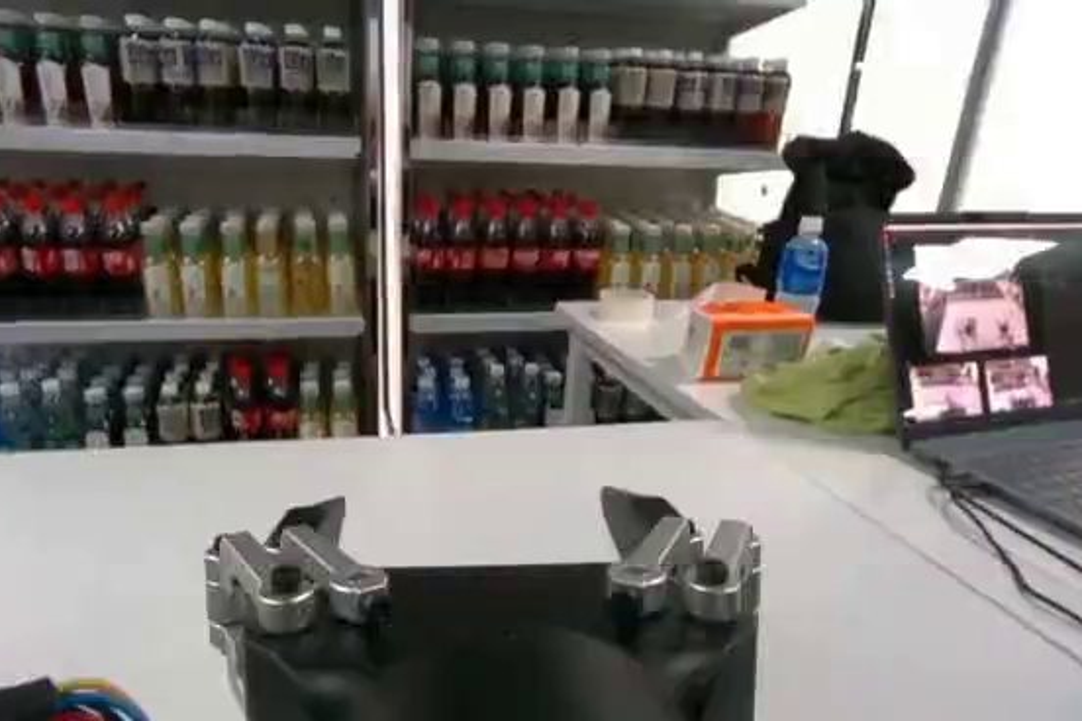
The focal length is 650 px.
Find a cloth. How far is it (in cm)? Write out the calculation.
Pixel: (832, 390)
Edges: (812, 356), (831, 430)
Apparent span = sqrt((831 - 812)**2 + (430 - 356)**2) = 76 px
Actual span ~ 8.9 cm
Depth = focal length * actual span / apparent span = 650 * 8.9 / 76 = 76.1 cm
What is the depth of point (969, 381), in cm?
69.3
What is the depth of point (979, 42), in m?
2.103
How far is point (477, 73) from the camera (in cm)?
131.4
